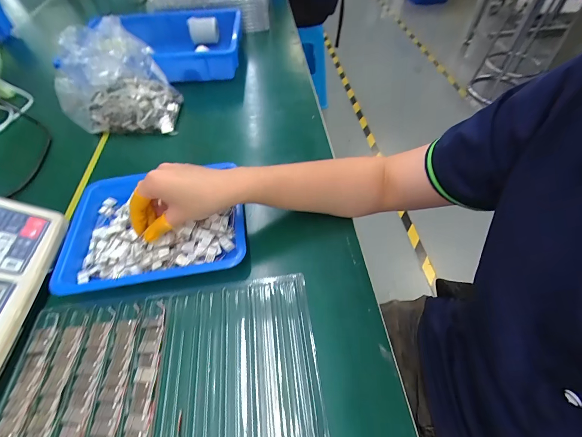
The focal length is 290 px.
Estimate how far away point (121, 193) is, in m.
0.35
